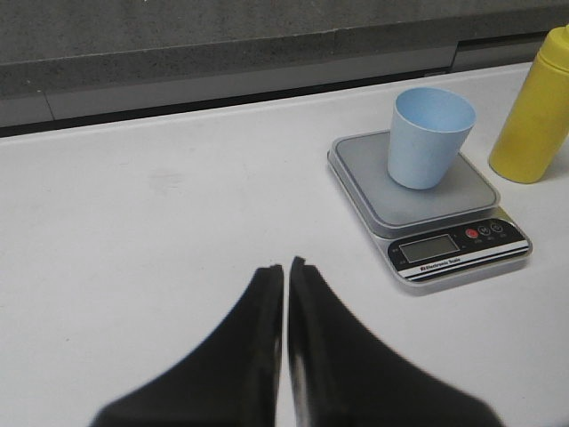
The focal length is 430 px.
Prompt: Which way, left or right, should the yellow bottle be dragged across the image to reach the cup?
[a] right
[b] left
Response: [b]

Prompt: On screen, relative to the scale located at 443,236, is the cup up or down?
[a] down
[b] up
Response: [b]

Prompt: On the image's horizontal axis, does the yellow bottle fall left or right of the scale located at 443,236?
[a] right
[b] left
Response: [a]

